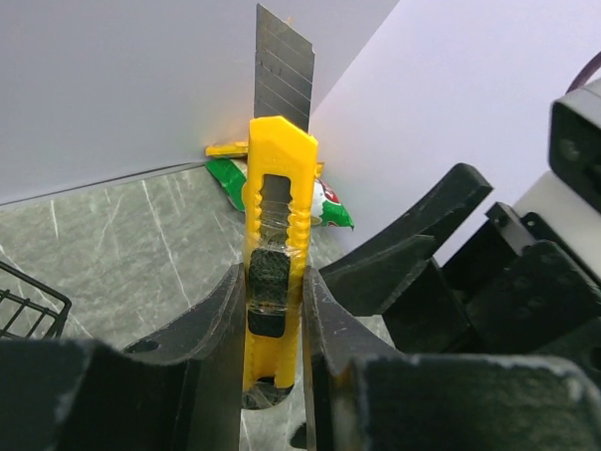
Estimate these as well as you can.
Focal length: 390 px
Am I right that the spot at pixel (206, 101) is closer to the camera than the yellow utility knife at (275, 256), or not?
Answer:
No.
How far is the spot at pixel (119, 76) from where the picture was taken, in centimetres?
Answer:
47.7 centimetres.
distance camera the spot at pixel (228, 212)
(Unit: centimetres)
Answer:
73.4 centimetres.
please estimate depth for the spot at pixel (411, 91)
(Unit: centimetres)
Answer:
73.6 centimetres.
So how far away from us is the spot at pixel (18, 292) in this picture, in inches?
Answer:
18.1 inches.
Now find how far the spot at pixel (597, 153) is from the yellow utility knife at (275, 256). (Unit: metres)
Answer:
0.123 metres.
